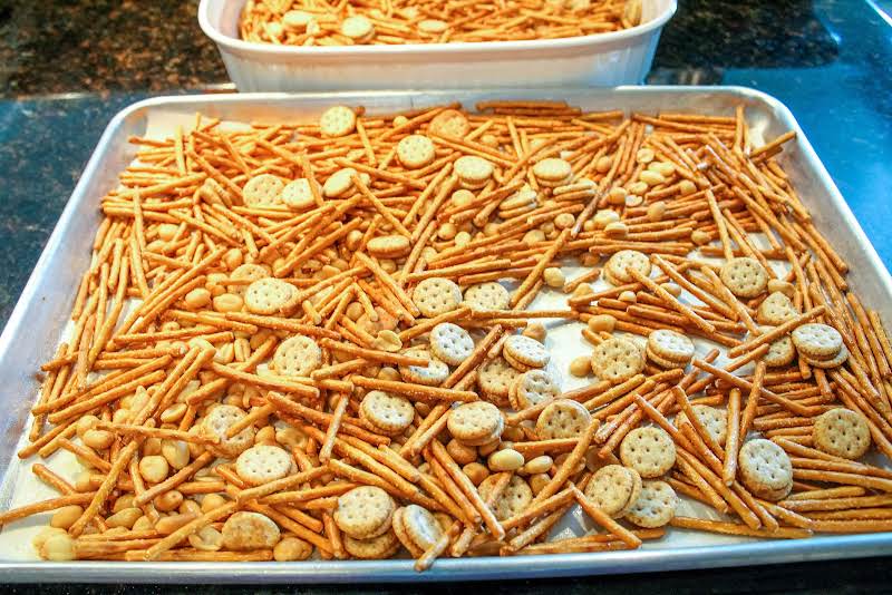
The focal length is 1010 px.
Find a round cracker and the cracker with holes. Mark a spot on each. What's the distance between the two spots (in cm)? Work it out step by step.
Round cracker: pixel (365, 511), depth ≈ 48.6 cm
Cracker with holes: pixel (613, 489), depth ≈ 49.7 cm
Gap across the image ≈ 12.2 cm
Depth gap = 49.7 - 48.6 = 1.1 cm
Distance = sqrt(gap across the image^2 + depth gap^2) = sqrt(12.2^2 + 1.1^2) = 12.2 cm
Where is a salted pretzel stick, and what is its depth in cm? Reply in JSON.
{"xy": [467, 489], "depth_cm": 49.5}
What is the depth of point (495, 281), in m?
0.62
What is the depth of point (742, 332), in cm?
58.5
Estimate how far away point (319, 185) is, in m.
0.66
